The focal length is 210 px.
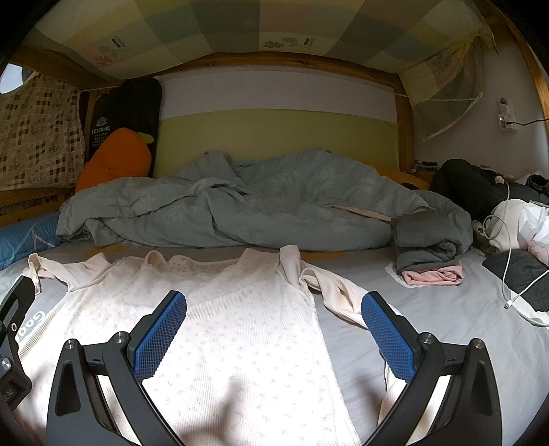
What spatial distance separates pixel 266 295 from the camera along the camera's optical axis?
0.287m

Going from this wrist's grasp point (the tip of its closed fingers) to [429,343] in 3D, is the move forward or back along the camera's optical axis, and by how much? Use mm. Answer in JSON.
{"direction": "back", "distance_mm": 73}

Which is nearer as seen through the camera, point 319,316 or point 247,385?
point 247,385

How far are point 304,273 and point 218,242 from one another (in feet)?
0.955

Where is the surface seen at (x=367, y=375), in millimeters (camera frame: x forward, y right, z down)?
(146, 86, 131)

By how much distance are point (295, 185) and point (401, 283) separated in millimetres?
547

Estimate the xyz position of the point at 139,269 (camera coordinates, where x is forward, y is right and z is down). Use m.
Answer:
(0.355, -0.265, 0.076)

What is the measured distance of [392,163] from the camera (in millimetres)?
1109

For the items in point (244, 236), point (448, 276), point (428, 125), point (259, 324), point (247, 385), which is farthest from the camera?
point (428, 125)

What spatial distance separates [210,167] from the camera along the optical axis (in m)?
0.872

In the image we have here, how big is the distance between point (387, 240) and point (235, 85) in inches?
41.38

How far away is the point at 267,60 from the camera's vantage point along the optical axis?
34.55 inches

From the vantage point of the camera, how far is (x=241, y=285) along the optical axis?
12.47 inches

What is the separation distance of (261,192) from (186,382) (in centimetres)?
68.2

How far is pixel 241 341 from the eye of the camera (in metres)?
0.198

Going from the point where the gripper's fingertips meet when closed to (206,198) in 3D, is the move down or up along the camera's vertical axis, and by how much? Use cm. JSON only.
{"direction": "up", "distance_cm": 13.3}

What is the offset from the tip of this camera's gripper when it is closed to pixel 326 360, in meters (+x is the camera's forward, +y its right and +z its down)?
(0.027, 0.045, 0.076)

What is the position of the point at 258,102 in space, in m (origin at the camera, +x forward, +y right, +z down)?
(0.971, -0.080, -0.685)

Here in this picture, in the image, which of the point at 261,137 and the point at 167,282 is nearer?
the point at 167,282

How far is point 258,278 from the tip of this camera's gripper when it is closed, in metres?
0.216

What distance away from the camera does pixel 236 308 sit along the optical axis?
254mm

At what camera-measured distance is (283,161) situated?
2.874 ft

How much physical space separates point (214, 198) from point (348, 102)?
984mm

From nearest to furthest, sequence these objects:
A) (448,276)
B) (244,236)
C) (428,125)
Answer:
(448,276) < (244,236) < (428,125)

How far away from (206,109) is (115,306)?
1.056 metres

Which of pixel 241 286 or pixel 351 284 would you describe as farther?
pixel 241 286

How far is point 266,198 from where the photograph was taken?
0.617 metres
